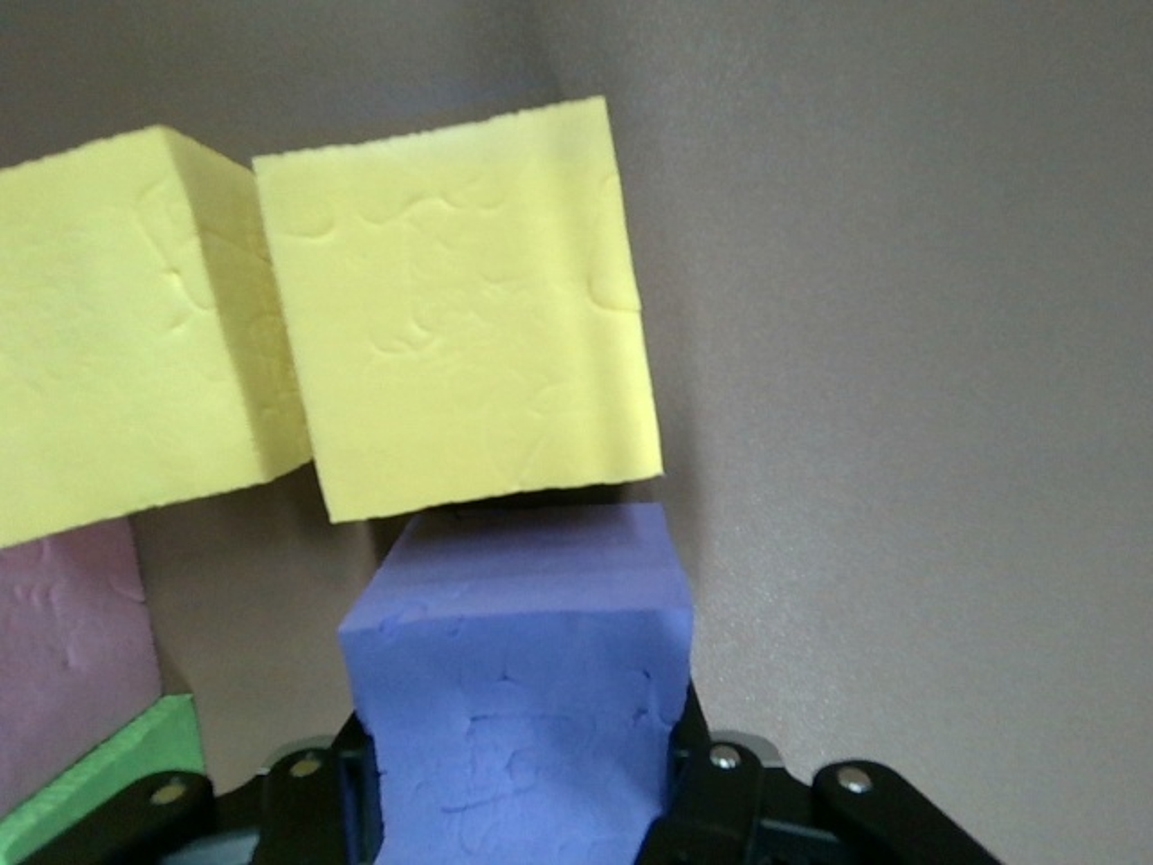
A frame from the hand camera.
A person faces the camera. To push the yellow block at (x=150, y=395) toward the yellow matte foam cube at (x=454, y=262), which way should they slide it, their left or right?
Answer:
left
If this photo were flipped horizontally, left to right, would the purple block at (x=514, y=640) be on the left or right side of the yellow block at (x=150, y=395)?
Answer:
left
